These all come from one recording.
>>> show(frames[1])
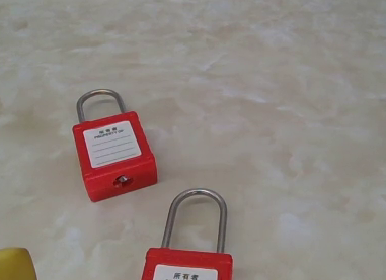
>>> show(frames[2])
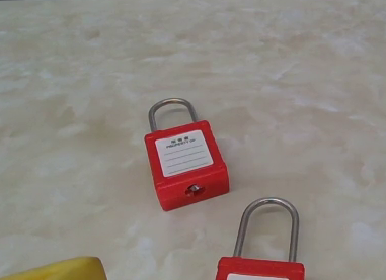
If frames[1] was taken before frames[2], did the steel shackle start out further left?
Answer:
yes
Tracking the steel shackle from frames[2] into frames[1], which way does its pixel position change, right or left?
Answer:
left
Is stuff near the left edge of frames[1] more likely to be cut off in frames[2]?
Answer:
no
